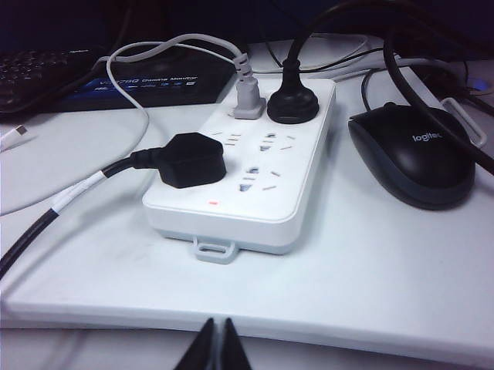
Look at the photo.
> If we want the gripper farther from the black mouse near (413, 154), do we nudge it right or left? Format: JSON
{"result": "left"}
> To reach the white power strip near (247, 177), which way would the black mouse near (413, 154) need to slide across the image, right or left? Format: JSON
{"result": "left"}
